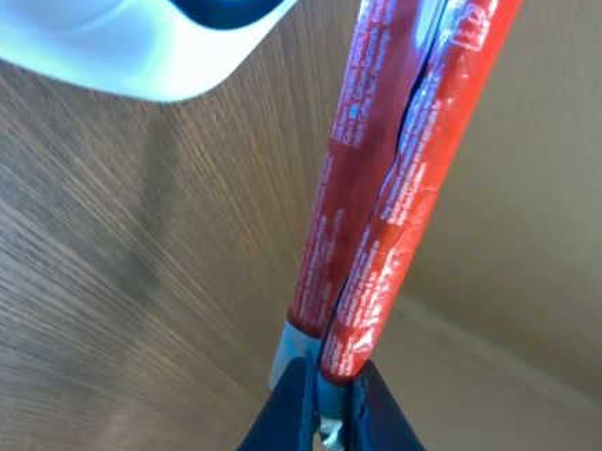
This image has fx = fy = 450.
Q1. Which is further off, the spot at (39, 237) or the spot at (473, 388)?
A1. spot at (473, 388)

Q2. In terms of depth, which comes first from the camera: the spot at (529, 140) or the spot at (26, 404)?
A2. spot at (26, 404)

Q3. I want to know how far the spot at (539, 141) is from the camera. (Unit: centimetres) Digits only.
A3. 31.8

